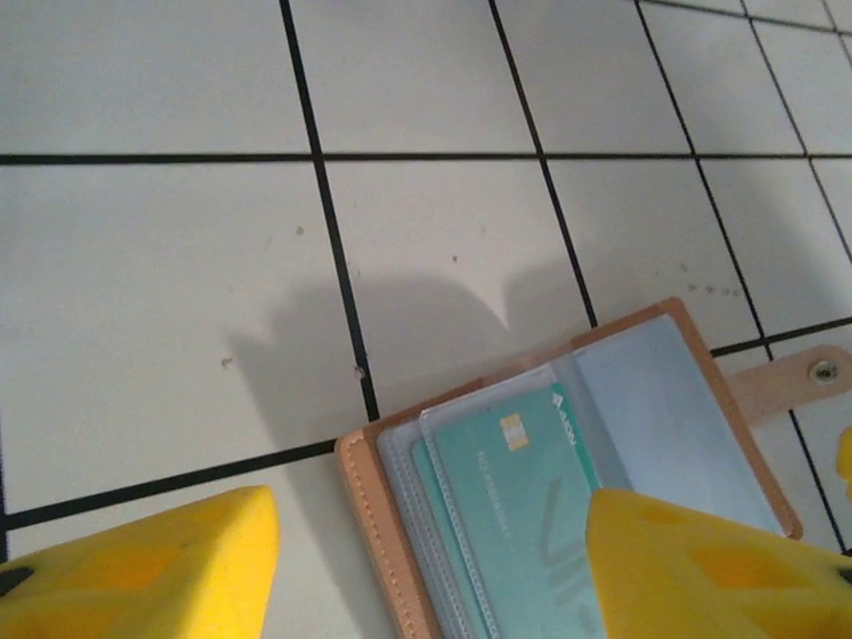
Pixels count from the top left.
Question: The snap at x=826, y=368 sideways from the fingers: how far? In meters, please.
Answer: 0.164 m to the right

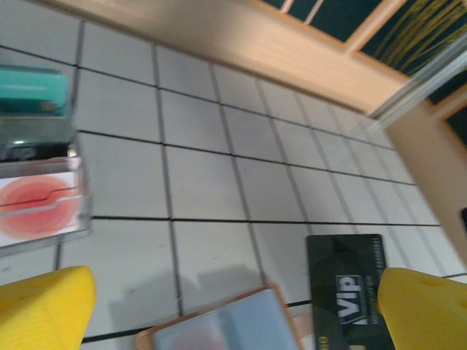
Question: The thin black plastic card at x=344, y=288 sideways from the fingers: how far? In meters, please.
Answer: 0.074 m to the right

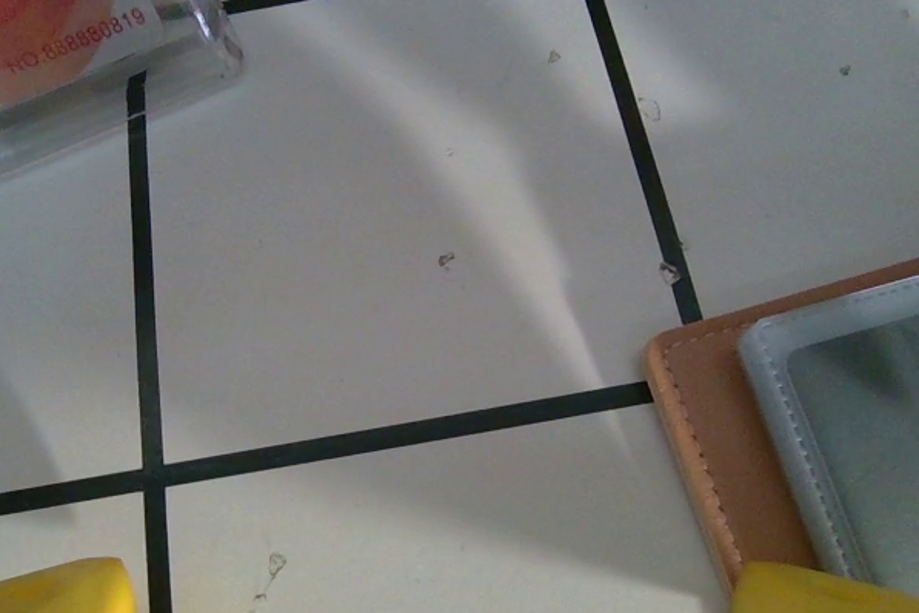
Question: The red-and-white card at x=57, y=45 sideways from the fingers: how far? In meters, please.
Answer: 0.071 m to the left

